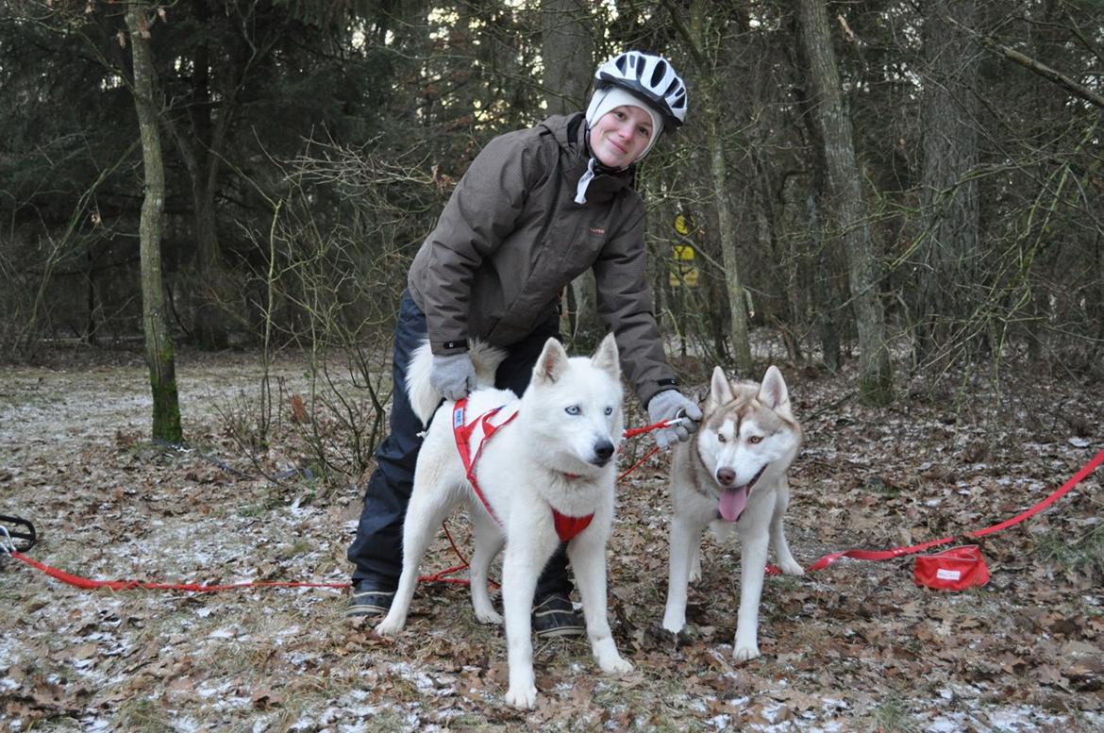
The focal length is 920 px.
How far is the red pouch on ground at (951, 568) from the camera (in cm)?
470.3
